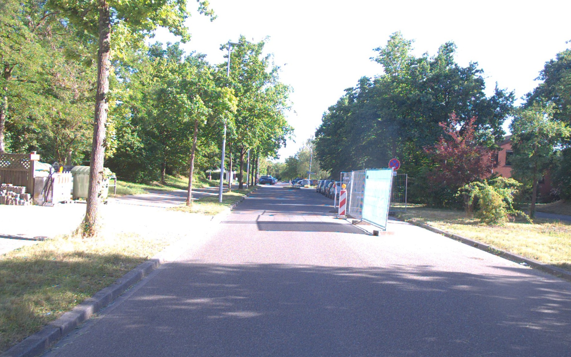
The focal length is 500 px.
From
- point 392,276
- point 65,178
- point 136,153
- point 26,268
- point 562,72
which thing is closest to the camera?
point 26,268

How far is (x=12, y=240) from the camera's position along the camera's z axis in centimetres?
1030

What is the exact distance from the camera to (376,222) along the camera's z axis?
16.7 m

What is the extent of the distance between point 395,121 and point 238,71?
35.7 ft

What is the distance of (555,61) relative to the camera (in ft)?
123

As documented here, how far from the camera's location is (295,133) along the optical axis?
51406 mm

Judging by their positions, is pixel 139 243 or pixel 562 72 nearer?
pixel 139 243

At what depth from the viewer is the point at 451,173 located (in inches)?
891

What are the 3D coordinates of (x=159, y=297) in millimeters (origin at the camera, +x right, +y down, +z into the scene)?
(-1674, 1500, 6680)

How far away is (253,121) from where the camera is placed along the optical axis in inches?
1648

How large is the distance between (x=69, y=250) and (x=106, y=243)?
1038mm

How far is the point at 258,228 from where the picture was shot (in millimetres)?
15927

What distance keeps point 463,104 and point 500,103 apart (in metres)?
3.68

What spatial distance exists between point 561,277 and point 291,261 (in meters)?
5.07

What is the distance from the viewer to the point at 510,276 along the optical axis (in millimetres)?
9112

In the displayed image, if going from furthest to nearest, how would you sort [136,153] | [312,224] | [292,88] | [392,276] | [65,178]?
[292,88] > [136,153] > [65,178] > [312,224] > [392,276]

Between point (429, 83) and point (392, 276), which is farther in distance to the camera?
point (429, 83)

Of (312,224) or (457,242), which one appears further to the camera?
(312,224)

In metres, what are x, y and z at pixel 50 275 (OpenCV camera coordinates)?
(-3.26, 1.28, 7.01)

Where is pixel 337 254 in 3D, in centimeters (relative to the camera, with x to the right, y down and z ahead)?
(111, 154, 1065)

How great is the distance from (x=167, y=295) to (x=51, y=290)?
1426mm

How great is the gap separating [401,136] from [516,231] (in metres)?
20.4

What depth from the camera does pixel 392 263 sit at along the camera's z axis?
384 inches
